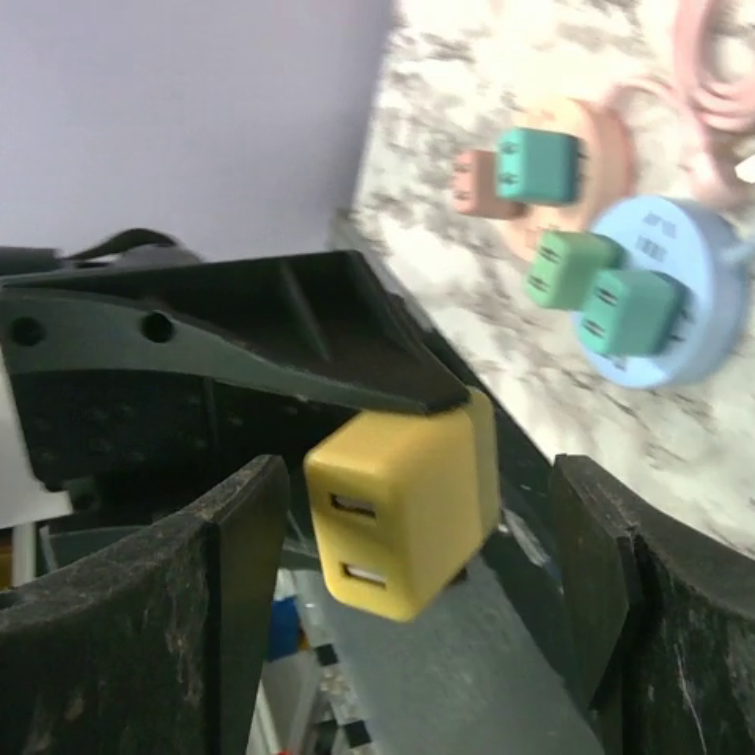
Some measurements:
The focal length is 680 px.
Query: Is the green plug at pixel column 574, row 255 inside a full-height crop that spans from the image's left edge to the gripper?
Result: No
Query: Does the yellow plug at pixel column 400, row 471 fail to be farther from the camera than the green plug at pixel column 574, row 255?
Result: Yes
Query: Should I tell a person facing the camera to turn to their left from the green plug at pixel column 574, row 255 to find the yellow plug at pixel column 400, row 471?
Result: No
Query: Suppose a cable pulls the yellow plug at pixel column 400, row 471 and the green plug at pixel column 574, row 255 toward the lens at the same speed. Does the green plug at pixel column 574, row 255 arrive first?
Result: No
